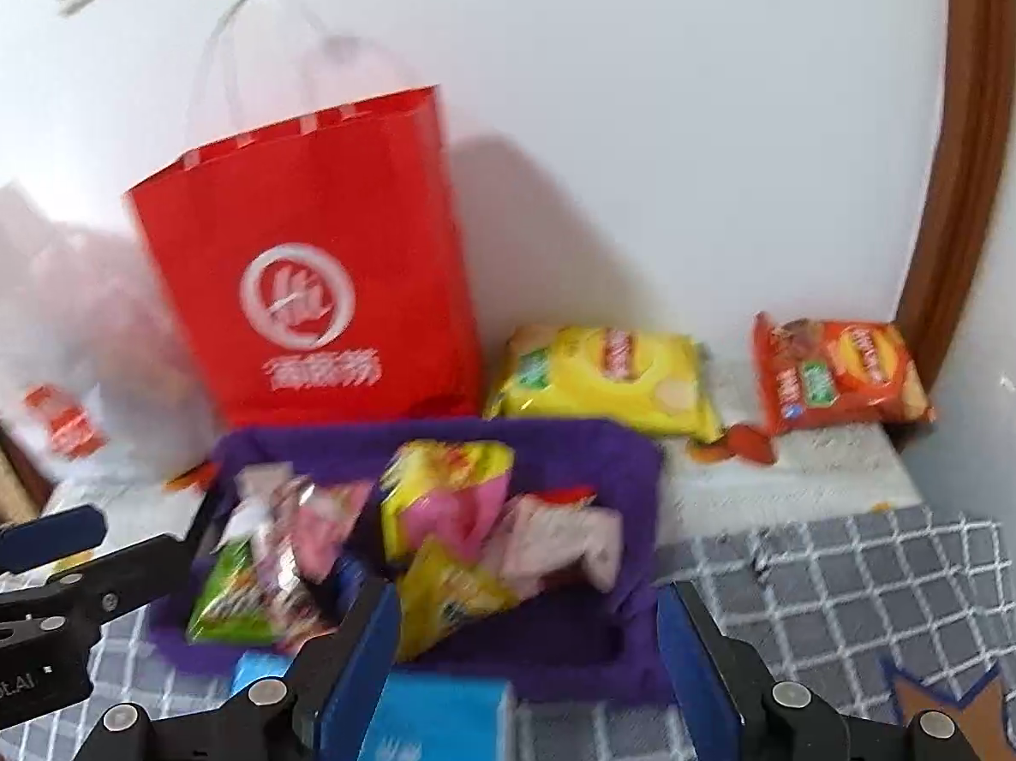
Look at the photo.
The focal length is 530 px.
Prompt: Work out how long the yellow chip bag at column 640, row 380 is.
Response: 16.7 centimetres

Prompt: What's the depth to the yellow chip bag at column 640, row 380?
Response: 42.6 centimetres

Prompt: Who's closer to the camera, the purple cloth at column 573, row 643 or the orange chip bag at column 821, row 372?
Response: the purple cloth

